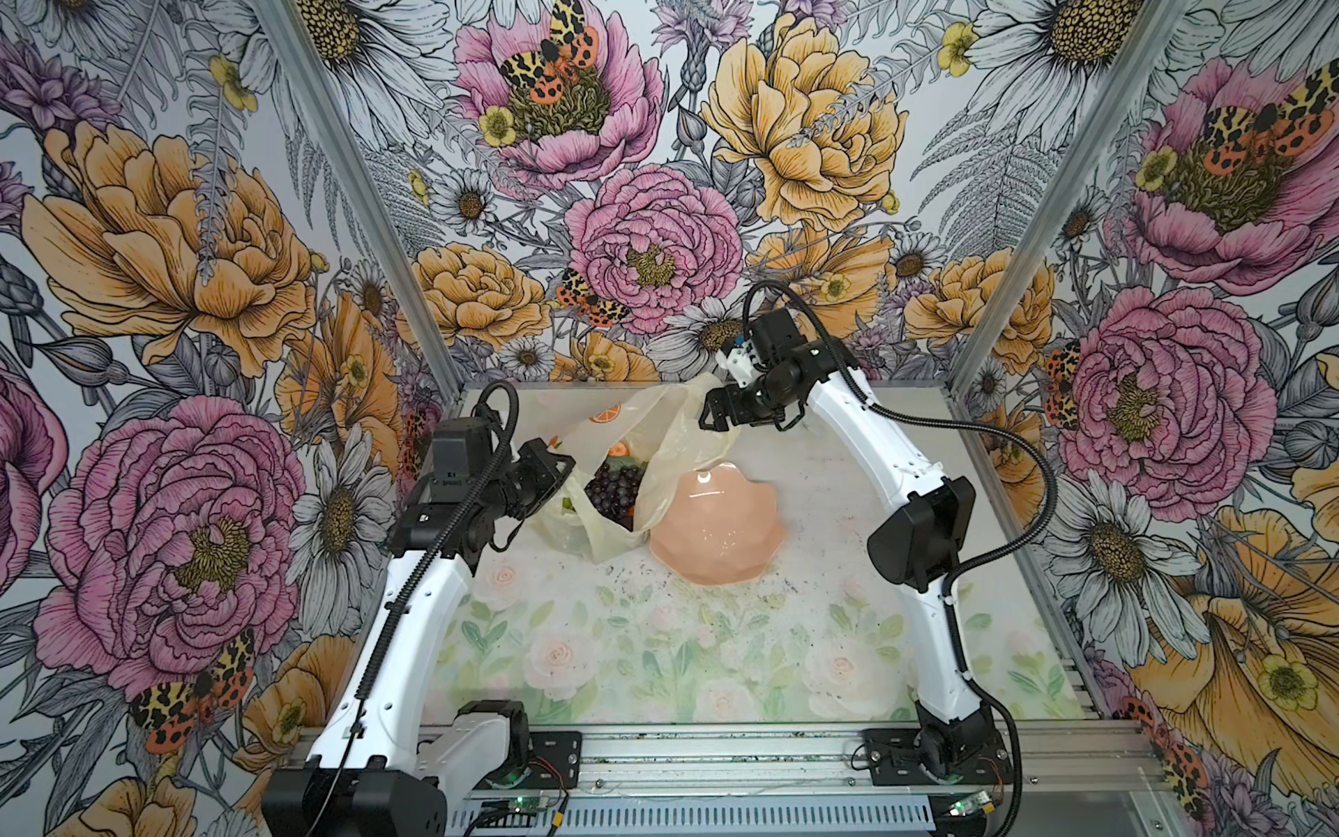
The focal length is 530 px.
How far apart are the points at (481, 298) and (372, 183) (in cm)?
26.8
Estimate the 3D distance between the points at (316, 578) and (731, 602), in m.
0.655
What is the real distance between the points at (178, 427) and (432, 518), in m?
0.337
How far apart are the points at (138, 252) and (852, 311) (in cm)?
109.9
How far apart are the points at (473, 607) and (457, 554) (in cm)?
46.0
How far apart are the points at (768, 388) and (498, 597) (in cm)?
58.7
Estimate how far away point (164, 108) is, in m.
0.581
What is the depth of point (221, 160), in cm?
65.1
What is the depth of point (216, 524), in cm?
64.1
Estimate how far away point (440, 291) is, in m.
1.095
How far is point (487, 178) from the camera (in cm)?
92.5
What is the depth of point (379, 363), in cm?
98.8
